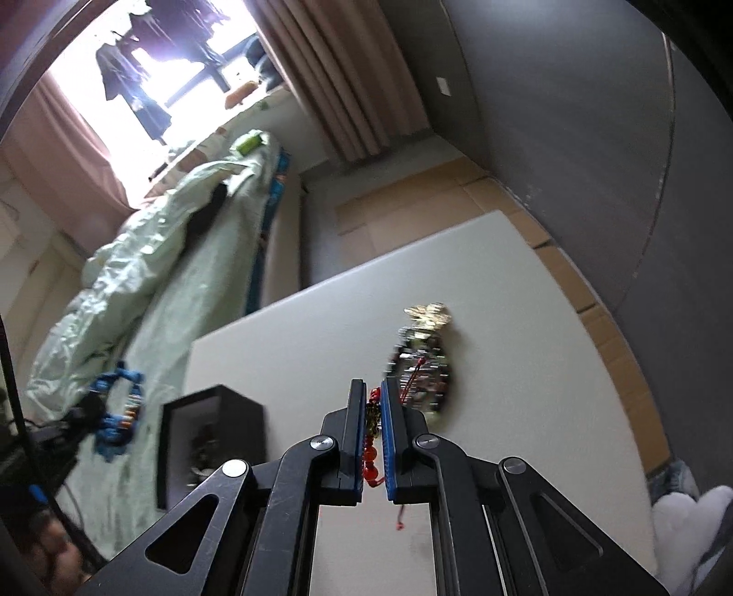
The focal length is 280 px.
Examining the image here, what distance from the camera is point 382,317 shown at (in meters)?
0.249

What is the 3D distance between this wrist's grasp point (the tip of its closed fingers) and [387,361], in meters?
0.095

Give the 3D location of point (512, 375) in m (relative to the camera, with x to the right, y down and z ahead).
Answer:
(0.098, 0.041, 0.175)

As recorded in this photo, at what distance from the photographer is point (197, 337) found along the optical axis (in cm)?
39.1

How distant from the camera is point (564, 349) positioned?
0.540ft

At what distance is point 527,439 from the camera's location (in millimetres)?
147

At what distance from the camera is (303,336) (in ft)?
0.905

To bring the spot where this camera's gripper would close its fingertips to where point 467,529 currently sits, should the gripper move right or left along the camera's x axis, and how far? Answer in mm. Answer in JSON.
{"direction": "right", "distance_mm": 20}

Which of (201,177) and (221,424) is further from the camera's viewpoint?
(201,177)

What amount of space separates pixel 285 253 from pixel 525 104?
833mm

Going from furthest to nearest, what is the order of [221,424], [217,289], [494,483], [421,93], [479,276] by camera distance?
[421,93]
[217,289]
[479,276]
[221,424]
[494,483]

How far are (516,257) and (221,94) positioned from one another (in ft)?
8.657

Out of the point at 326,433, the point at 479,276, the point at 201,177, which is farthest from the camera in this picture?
the point at 201,177

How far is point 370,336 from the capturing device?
244 mm

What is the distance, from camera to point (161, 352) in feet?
1.299

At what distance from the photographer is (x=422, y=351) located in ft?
0.687

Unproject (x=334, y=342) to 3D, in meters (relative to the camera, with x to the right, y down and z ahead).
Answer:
(-0.033, 0.024, 0.256)

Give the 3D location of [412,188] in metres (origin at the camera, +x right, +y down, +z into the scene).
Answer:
(0.183, -0.549, 1.120)

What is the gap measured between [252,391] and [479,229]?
0.280m

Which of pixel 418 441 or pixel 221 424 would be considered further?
pixel 221 424

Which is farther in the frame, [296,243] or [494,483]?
[296,243]

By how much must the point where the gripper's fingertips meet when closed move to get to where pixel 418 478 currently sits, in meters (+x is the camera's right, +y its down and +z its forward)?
(0.012, 0.008, -0.062)

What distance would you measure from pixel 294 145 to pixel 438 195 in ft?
3.018

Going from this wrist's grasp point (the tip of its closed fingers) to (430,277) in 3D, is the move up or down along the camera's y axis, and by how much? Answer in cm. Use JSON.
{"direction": "up", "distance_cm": 7.2}

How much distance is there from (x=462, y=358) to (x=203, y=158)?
1.776 m

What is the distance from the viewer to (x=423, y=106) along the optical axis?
120.8 centimetres

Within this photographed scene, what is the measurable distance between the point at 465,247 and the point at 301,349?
0.185 meters
